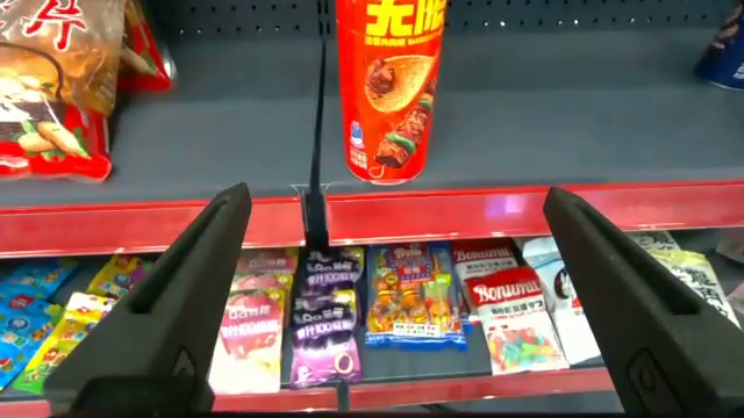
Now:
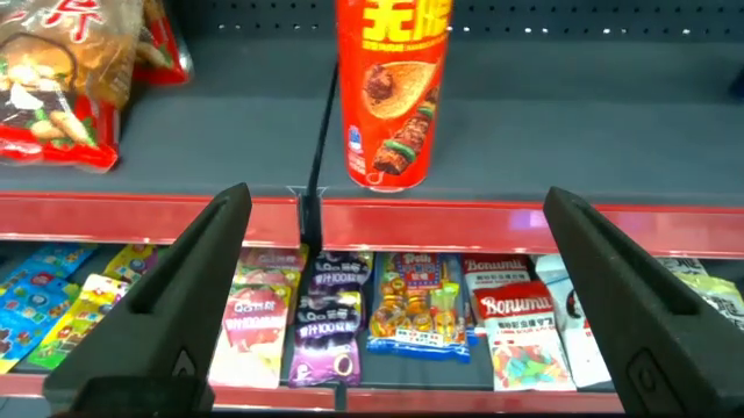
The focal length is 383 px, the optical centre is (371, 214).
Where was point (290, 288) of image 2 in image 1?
[283, 291]
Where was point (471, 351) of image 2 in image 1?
[467, 338]
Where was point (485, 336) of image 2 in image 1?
[479, 323]
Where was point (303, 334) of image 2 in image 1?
[301, 336]
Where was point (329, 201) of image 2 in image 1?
[333, 197]
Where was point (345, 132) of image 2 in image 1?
[347, 128]
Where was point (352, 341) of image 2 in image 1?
[351, 339]
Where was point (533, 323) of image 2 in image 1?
[524, 307]
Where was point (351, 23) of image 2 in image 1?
[354, 20]
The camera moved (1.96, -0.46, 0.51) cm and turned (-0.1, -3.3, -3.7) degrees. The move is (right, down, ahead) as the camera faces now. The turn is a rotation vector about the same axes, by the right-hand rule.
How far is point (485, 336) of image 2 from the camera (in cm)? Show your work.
Same point in image 1: (479, 323)
Lens distortion: small
Without the rotation = (479, 323) rotated by (0.1, 3.3, 3.7) degrees = (496, 332)
Disparity in x = 496 - 485 = 11 px
Pixels from centre = 496 - 371 = 125 px
Depth = (focal length * move right - pixels from centre * move ahead) / disparity = (383 * 1.96 - 125 * 0.51) / 11 = (750.68 - 63.75) / 11 = 686.93 / 11 = 62.4 cm
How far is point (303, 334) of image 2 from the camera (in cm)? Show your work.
Same point in image 1: (301, 336)
Lens distortion: small
Without the rotation = (301, 336) rotated by (0.1, 3.3, 3.7) degrees = (316, 330)
Disparity in x = 316 - 303 = 13 px
Pixels from centre = 316 - 371 = -55 px
Depth = (focal length * move right - pixels from centre * move ahead) / disparity = (383 * 1.96 - (-55) * 0.51) / 13 = (750.68 - (-28.05)) / 13 = 778.73 / 13 = 59.9 cm
